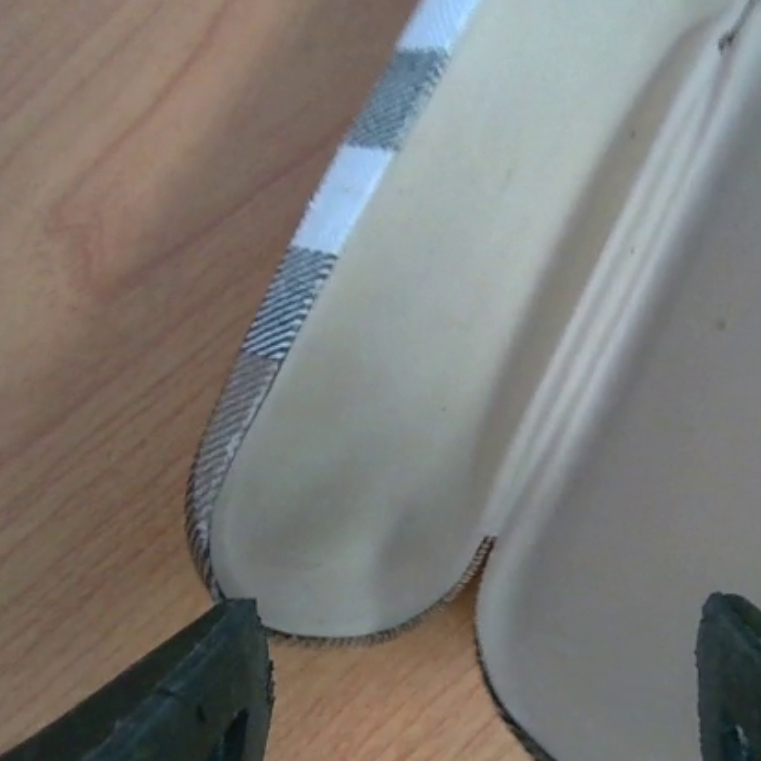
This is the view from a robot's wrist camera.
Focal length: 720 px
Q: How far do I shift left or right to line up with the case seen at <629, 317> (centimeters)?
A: right: 2.9
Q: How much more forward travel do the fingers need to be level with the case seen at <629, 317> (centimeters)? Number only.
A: 6.3
